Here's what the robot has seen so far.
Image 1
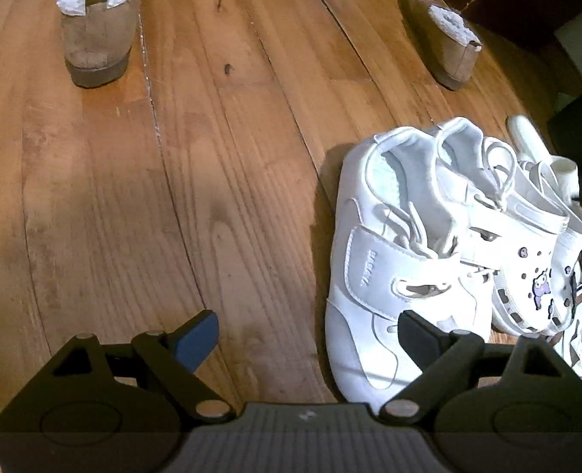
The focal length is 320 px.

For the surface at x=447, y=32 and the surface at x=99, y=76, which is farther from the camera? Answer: surface at x=447, y=32
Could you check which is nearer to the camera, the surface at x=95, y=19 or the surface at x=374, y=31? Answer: surface at x=95, y=19
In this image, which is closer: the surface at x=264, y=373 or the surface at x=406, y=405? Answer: surface at x=406, y=405
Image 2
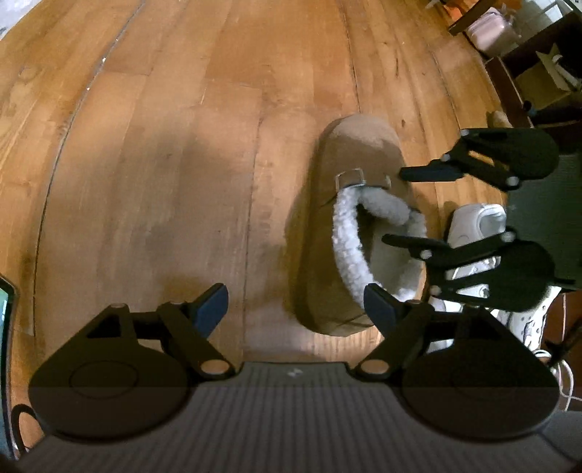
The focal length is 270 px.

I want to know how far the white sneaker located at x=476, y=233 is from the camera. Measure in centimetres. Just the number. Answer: 29.7
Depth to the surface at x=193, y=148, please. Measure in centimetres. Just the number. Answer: 23.2
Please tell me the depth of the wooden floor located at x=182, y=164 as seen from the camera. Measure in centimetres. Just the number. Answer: 22.5
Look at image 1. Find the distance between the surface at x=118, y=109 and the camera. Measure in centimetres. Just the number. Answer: 24.9
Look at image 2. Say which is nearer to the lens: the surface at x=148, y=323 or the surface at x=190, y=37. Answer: surface at x=148, y=323
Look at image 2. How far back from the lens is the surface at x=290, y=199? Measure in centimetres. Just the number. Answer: 26.3
